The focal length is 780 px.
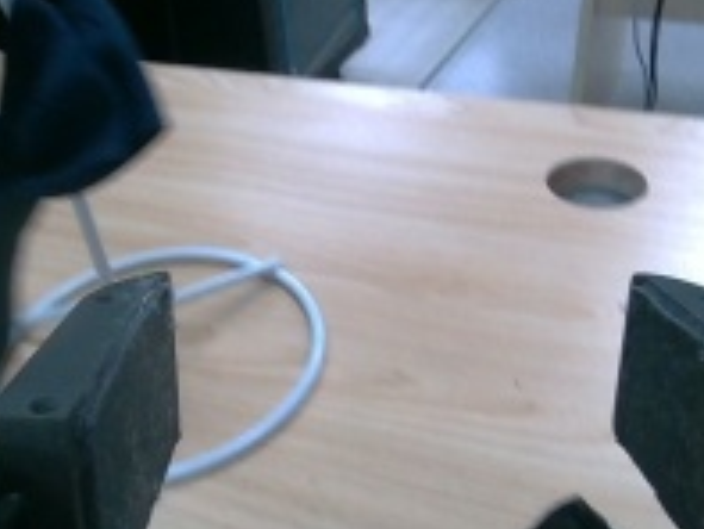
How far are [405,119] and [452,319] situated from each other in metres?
0.184

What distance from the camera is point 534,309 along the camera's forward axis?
32.2 cm

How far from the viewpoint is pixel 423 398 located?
0.940 ft

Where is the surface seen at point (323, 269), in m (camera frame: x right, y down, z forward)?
(-0.013, 0.003, 0.354)

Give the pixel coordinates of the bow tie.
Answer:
[37,130]

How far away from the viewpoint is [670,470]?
3.37 inches

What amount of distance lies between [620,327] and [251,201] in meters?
0.193

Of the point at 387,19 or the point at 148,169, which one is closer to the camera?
the point at 148,169

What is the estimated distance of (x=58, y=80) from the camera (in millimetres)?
176

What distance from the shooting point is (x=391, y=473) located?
0.261 meters

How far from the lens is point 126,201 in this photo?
414mm

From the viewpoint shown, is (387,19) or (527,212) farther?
(387,19)

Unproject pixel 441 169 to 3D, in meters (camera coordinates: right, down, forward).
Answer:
(0.047, -0.050, 0.417)

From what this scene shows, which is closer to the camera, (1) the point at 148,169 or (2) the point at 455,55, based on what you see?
(1) the point at 148,169

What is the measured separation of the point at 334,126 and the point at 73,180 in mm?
300

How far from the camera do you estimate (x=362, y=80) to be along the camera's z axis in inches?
81.35

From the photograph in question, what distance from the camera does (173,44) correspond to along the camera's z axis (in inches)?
57.12

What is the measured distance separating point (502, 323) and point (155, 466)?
0.245 m
